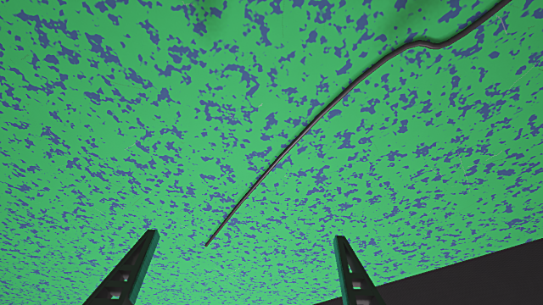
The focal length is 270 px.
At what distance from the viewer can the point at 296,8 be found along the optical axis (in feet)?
0.43

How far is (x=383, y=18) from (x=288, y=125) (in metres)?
0.08

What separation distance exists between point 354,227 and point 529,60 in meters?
0.17

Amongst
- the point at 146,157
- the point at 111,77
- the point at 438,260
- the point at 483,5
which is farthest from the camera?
the point at 438,260

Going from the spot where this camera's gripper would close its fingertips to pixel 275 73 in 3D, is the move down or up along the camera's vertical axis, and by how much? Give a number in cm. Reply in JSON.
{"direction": "up", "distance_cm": 8.2}

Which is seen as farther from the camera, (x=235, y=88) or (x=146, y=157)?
(x=146, y=157)

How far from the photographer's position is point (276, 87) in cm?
16.2

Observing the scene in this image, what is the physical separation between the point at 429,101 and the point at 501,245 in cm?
21.1

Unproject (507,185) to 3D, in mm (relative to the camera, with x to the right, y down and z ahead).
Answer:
(185, 26, 212)

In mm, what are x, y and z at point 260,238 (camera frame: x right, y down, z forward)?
(-12, 88, 276)

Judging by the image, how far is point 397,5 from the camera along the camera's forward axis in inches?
5.13

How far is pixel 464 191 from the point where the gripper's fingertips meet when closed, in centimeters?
19.4

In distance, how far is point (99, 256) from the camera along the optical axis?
0.31m

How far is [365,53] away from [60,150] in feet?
0.72

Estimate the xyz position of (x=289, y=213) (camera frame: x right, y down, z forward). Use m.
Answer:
(0.017, 0.055, 0.245)

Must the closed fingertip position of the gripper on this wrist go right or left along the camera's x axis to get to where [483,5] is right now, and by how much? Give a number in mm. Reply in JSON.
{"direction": "right", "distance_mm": 112}

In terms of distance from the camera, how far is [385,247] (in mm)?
280

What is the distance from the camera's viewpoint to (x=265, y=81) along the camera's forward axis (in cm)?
15.9

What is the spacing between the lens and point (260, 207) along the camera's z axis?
240mm

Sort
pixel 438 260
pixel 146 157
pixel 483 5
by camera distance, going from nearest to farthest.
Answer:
pixel 483 5 → pixel 146 157 → pixel 438 260

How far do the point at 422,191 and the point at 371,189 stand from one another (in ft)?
0.14

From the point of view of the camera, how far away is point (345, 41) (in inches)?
5.61

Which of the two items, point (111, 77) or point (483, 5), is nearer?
point (483, 5)

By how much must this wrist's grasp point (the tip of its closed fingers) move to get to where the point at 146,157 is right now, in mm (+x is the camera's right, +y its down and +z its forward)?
(-83, -33, 85)

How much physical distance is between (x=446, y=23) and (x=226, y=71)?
11.6cm

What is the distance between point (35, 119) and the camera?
0.599 feet
